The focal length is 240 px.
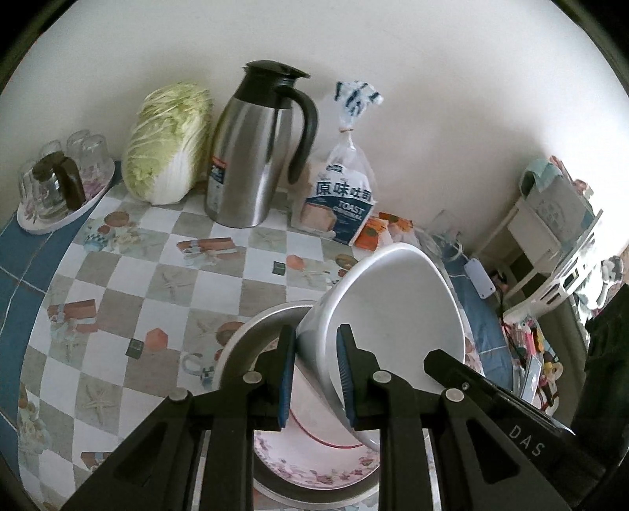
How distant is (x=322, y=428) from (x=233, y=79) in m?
0.56

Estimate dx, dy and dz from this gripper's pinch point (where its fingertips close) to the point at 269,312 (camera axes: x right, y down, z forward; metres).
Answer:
(-0.047, 0.010, 0.118)

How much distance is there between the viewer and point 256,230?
0.41 m

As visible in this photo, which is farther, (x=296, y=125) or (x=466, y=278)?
(x=466, y=278)

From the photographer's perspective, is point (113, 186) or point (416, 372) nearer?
point (416, 372)

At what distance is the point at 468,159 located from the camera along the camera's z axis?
480 millimetres

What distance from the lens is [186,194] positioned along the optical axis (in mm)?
407

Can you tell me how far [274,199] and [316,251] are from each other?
15.5 cm

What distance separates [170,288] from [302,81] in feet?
1.38

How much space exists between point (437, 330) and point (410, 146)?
0.47 meters

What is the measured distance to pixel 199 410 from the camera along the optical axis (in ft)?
0.21

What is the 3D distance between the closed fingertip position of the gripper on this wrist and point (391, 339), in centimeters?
7.3

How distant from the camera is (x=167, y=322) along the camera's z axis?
0.843 feet

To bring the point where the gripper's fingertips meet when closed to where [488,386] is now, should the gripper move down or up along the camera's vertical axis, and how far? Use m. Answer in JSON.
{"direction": "down", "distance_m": 0.026}

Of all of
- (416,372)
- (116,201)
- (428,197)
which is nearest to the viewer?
(416,372)

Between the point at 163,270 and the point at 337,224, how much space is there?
0.30 metres

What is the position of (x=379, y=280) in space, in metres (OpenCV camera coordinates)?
(0.044, 0.007, 0.156)

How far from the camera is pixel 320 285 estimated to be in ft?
1.26

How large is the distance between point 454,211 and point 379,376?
692 mm

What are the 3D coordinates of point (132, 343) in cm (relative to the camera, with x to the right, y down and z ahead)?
(-21.8, 8.8, 22.1)

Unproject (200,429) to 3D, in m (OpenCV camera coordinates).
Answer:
(-0.038, 0.053, 0.061)

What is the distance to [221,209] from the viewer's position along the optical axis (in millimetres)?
373

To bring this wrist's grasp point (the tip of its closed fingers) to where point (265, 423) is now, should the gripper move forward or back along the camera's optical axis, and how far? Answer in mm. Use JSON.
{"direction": "back", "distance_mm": 67}

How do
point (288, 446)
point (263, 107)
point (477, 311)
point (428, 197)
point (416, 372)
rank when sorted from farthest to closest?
point (428, 197) > point (477, 311) > point (263, 107) > point (288, 446) > point (416, 372)

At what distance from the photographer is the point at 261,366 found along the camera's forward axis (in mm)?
89

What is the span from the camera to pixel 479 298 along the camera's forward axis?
0.55 metres

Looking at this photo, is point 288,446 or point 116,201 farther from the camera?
point 116,201
